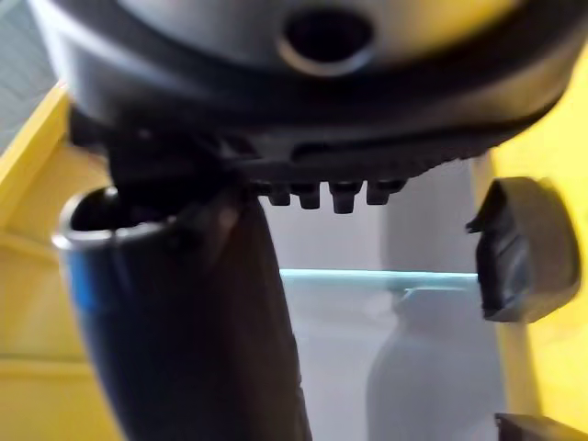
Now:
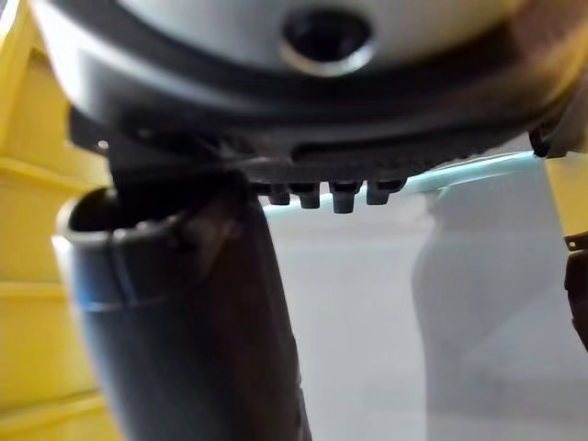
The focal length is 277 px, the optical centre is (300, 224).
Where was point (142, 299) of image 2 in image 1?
on the gripper
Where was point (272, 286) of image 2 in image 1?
on the gripper
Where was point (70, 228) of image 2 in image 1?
on the gripper
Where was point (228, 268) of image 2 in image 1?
on the gripper
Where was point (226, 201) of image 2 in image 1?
on the gripper
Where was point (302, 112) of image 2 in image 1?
on the gripper
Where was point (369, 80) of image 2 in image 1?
on the gripper
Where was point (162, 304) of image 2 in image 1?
on the gripper
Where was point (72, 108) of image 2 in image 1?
on the gripper
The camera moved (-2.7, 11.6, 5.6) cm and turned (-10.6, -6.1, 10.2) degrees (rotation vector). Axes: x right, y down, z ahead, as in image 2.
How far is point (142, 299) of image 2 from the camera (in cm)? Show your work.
Same point in image 1: it moves with the camera, so can't triangulate
Depth by eye ≈ 5.0 cm
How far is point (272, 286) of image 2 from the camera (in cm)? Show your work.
Same point in image 1: it moves with the camera, so can't triangulate
Depth by eye ≈ 7.1 cm
